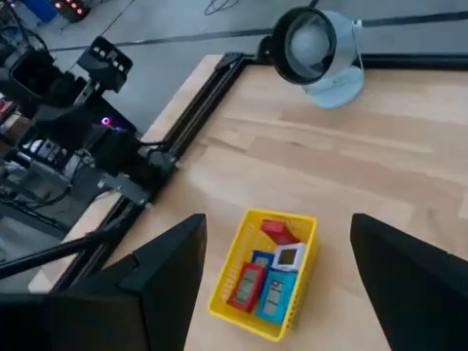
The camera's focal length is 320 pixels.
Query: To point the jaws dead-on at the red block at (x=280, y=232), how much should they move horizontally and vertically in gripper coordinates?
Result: Right by 24 millimetres and down by 167 millimetres.
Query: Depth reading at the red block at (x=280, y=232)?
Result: 426 millimetres.
